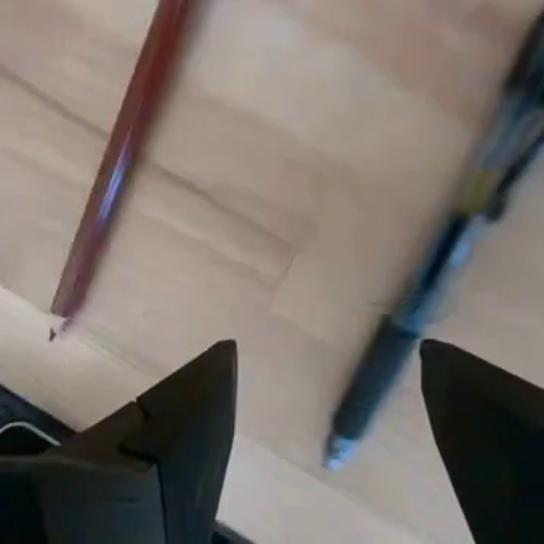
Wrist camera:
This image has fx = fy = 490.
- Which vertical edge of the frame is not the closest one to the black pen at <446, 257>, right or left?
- left
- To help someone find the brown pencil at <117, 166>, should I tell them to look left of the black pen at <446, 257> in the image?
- yes
